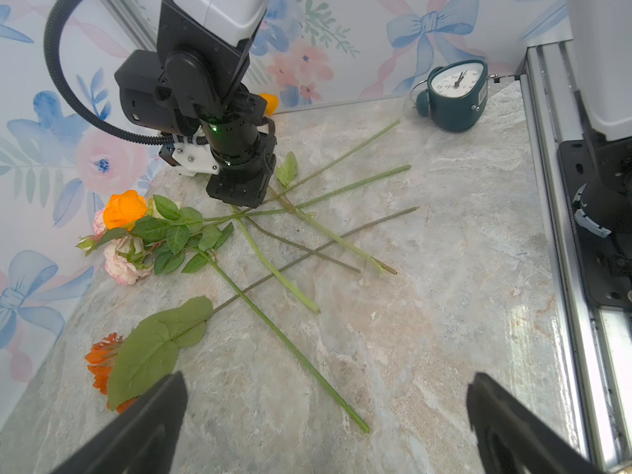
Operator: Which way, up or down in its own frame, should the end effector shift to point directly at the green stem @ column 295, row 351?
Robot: down
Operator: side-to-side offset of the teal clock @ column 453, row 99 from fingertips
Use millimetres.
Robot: 178 right
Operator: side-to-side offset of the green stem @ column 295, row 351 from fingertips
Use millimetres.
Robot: 36 left
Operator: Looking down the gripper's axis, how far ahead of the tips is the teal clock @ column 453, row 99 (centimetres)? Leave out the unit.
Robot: 37.4
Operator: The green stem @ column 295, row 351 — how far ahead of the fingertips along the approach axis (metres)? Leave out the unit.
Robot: 0.181
